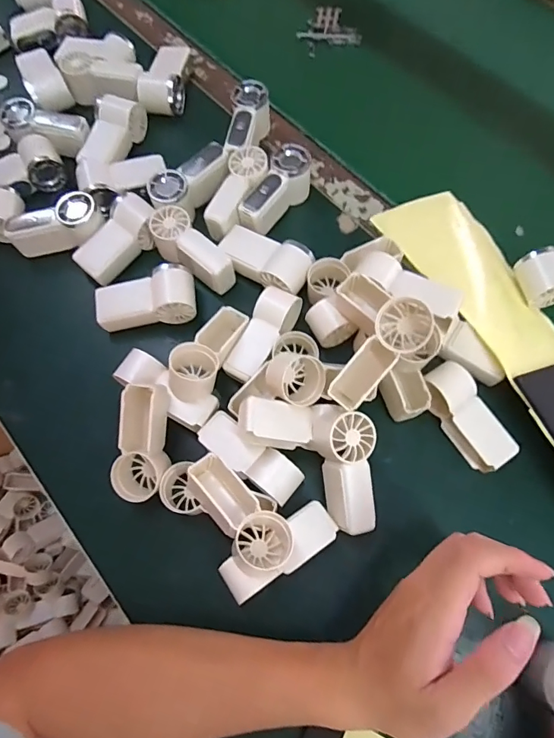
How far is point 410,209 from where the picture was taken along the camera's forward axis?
48.0 cm

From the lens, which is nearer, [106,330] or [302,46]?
[106,330]

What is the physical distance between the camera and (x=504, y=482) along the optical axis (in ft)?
1.192

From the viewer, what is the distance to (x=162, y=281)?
42.2 cm

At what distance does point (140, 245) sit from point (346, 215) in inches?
8.54

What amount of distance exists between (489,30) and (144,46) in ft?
1.500

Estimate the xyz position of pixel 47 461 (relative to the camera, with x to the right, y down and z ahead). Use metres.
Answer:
(-0.214, 0.087, 0.406)

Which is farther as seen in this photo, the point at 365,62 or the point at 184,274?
the point at 365,62

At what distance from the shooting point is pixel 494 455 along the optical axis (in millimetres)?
352

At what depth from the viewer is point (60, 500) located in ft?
1.290

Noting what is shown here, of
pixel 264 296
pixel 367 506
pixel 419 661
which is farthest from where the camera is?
pixel 264 296

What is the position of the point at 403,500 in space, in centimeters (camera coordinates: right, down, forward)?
(11.0, 11.5, 37.9)

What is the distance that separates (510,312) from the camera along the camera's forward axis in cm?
43.3

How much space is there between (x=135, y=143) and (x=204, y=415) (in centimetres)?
35.0

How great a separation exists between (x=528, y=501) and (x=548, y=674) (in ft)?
0.409

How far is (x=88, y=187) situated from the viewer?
463 millimetres

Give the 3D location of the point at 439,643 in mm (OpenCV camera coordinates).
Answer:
(88, 149, 230)

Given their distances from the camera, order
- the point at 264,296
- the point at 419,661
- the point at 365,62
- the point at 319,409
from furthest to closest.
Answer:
the point at 365,62
the point at 264,296
the point at 319,409
the point at 419,661

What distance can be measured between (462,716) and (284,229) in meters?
0.428

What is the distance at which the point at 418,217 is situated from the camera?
0.477 m

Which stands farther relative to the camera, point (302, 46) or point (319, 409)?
point (302, 46)

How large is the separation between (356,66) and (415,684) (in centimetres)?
66.3

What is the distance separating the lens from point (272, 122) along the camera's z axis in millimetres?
541
